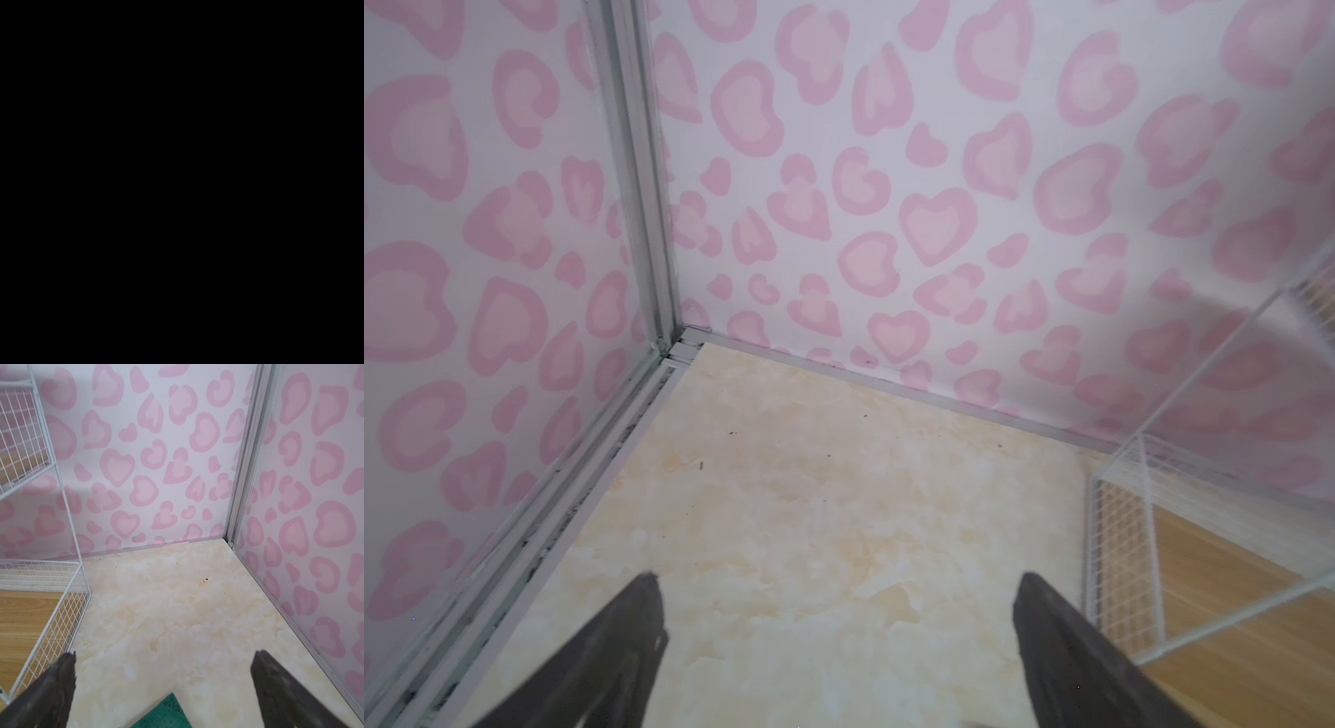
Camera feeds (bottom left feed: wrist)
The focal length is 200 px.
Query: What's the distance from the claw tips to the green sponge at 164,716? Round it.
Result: 21 centimetres
